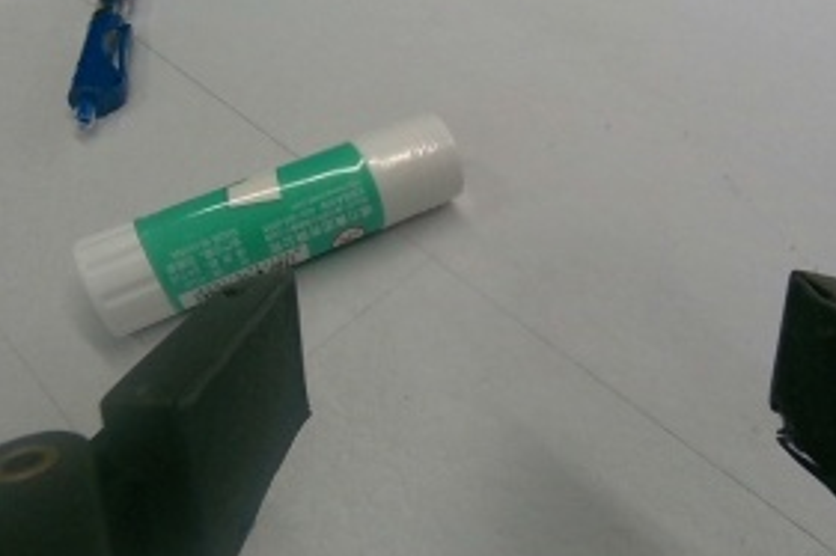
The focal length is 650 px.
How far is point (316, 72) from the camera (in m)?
0.233
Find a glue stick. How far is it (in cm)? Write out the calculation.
Location: (272, 218)
Opposite edges: (88, 292), (460, 156)
Span in pixels = sqrt((460 - 88)**2 + (292 - 156)**2) = 396 px
Real span ~ 9.6 cm
Distance from the camera = focal length * real span / span in pixels = 650 * 9.6 / 396 = 15.8 cm
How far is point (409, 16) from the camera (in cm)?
25.8
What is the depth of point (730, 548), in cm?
13.5
